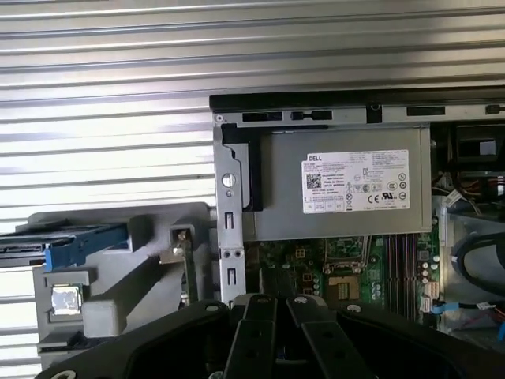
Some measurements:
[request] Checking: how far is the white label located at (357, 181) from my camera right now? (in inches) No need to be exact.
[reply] 9 inches
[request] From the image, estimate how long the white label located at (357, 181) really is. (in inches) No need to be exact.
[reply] 3 inches
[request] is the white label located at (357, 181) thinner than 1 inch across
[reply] No
